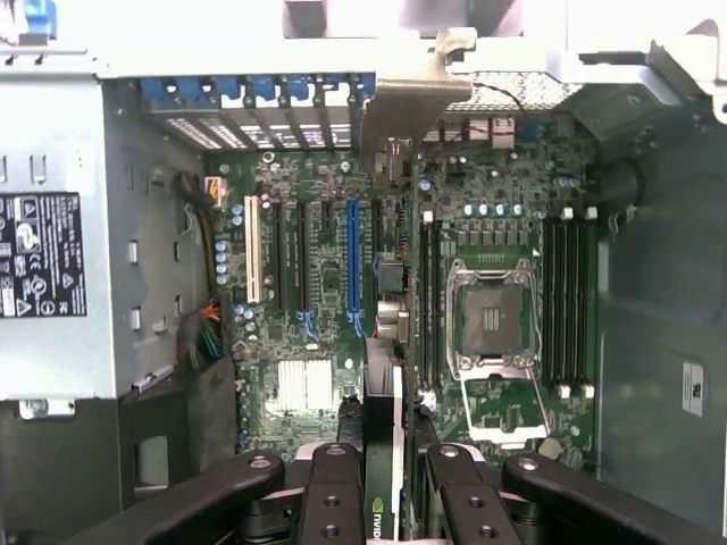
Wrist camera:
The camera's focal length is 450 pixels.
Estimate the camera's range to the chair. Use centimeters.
I don't see a chair.
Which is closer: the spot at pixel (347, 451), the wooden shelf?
I can't find the wooden shelf in this picture.
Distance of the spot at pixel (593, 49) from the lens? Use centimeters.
23.6cm
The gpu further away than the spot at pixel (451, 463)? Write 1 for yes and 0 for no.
1
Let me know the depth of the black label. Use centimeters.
22.7cm
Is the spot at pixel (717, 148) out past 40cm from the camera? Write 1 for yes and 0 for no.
0
